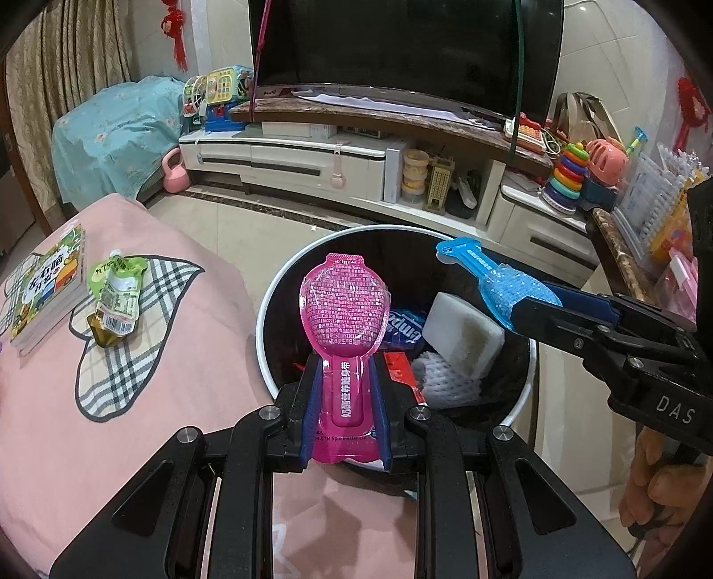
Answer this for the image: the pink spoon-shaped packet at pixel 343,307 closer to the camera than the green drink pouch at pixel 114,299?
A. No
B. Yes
B
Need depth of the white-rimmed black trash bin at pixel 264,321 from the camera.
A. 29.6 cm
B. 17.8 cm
B
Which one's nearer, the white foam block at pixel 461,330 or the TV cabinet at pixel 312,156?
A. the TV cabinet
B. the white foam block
B
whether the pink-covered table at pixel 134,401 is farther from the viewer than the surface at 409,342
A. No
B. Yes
A
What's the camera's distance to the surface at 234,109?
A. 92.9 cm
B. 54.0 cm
A
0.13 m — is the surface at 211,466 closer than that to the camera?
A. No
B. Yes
B
